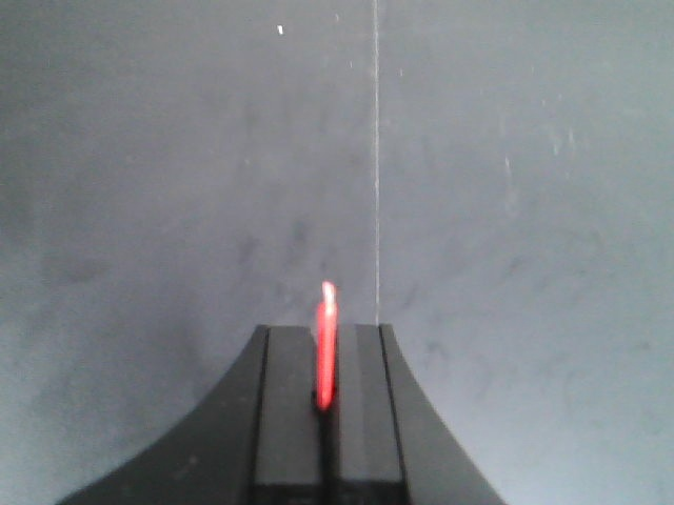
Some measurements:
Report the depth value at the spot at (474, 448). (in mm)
Depth: 209 mm.
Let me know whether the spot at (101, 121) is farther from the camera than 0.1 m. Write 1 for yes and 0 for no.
1
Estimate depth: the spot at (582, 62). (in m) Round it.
0.30 m from the camera.
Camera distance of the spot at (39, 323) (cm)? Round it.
The camera is 19 cm from the spot at (39, 323).
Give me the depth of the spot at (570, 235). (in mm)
Approximately 256 mm.
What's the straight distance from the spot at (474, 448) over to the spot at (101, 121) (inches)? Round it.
I get 8 in.
